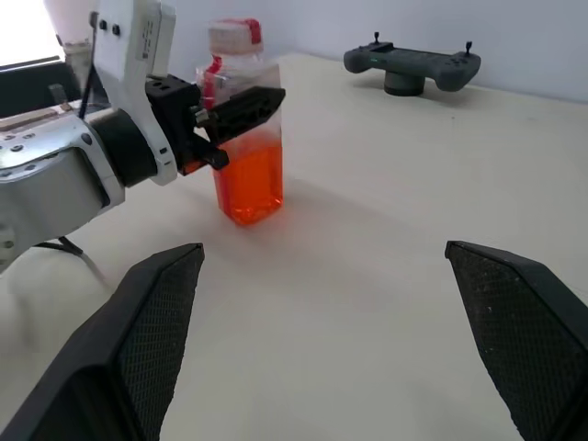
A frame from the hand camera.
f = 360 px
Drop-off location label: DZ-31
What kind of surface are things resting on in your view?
They are resting on a plain, pale, smooth surface that looks like a tabletop.

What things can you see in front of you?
I can see a bottle of orange-red liquid, a robot arm with a black gripper, a dark device with two small sticks, and my own gripper's fingers.

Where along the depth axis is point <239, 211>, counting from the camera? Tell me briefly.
About 0.329 metres from the camera.

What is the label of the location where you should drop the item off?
DZ-31

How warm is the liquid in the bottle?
I can't tell the liquid's temperature from a photo.

